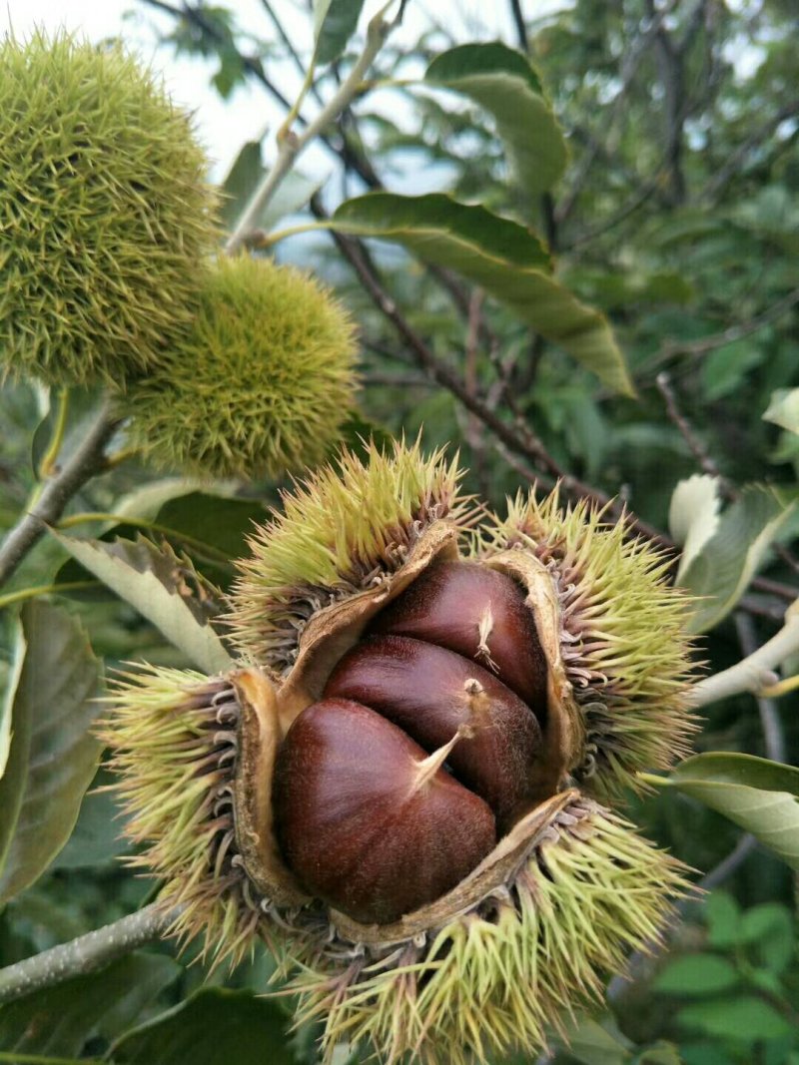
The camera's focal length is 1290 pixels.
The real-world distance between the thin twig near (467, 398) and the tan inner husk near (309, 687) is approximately 123 mm.
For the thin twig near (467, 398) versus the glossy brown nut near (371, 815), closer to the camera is the glossy brown nut.
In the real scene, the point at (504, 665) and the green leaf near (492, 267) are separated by 93 mm, point to point.
